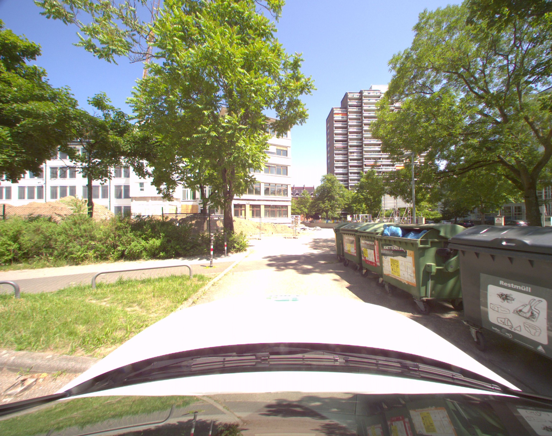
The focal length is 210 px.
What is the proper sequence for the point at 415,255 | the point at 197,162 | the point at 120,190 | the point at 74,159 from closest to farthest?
the point at 415,255
the point at 197,162
the point at 74,159
the point at 120,190

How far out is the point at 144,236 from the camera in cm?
856

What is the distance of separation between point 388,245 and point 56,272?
844 cm

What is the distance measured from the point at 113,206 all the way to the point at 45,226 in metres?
43.0

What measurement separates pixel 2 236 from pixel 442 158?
18975 millimetres

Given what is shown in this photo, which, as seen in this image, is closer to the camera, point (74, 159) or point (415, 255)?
point (415, 255)

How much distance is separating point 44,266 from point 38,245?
5.30 feet

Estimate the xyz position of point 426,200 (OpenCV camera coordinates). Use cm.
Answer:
(1199, -131, 1690)

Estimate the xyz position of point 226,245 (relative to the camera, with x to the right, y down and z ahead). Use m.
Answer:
(-2.28, 1.20, 8.75)

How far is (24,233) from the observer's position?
7509 mm

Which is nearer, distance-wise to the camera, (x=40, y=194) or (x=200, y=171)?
(x=200, y=171)

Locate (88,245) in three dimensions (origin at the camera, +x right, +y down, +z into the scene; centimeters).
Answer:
(-721, 109, 778)

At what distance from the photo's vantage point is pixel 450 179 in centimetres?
1470

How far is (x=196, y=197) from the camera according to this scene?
41.3 metres

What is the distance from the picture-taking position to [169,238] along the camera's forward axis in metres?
9.20

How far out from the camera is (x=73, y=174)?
4237cm

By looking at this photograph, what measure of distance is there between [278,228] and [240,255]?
19.9 m

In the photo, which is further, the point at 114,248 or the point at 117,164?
the point at 117,164

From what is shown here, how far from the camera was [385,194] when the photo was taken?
15384mm

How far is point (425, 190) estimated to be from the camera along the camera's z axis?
15351mm

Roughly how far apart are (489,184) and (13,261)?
25.2 metres

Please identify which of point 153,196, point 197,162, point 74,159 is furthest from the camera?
point 153,196

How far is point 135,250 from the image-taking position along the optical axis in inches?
317
